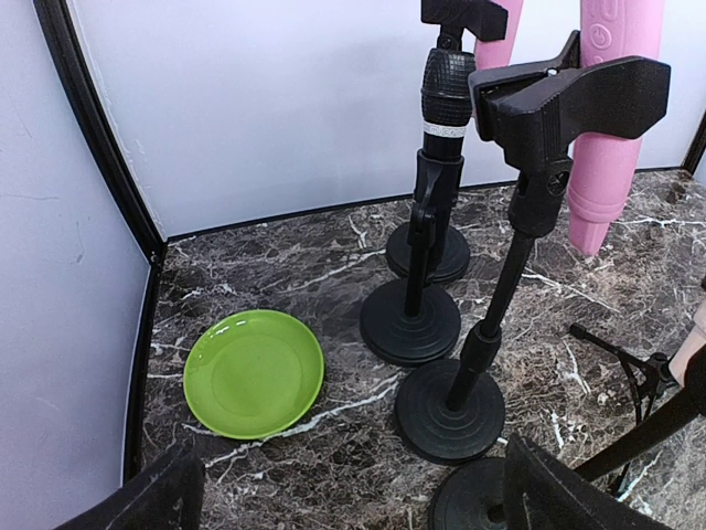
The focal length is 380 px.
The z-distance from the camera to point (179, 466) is 8.0 cm.
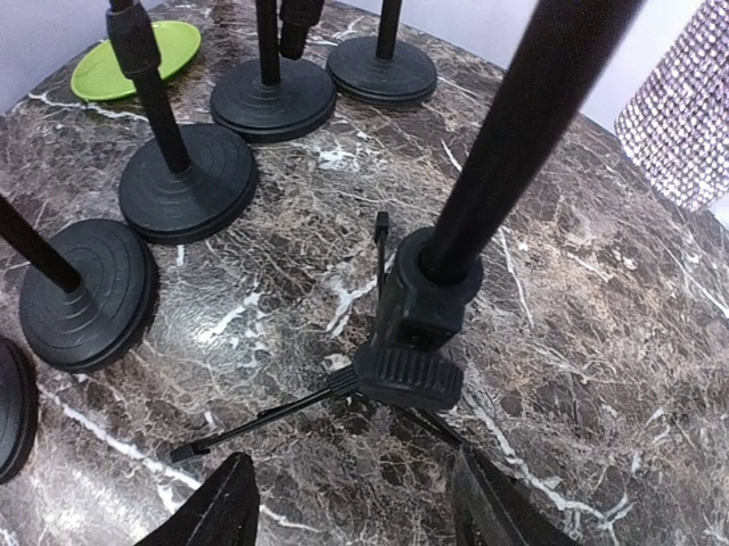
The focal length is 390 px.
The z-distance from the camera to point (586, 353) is 23.8 cm.
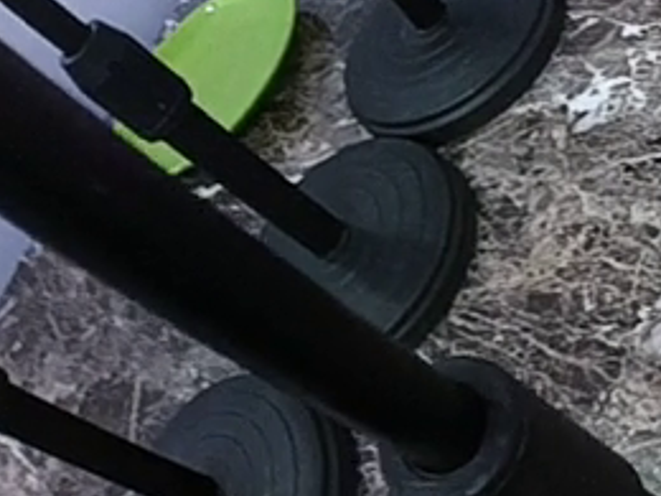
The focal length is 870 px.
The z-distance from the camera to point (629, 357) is 25.9 cm.
